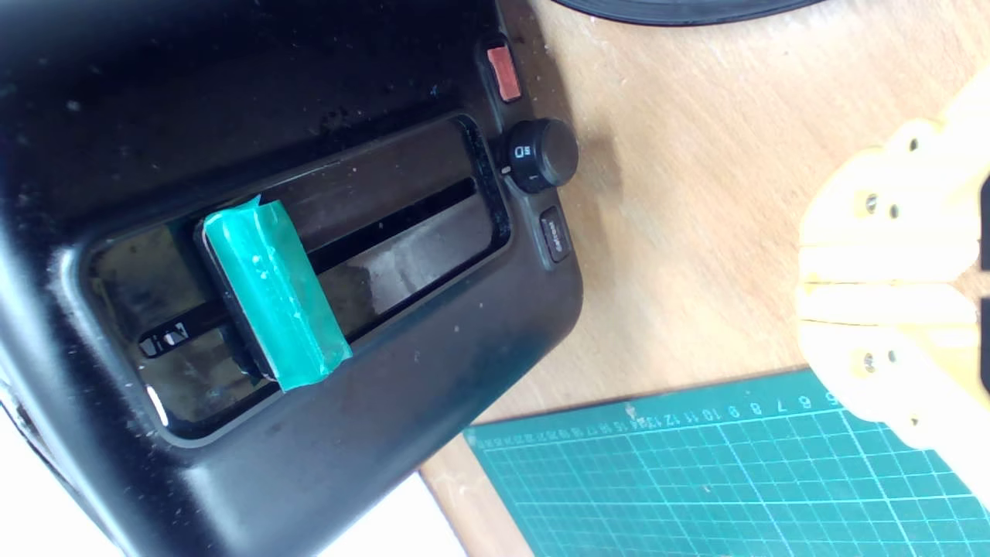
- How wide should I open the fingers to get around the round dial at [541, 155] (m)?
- I'd say 0.037 m.
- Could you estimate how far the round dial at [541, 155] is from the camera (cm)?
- 26.3 cm from the camera.
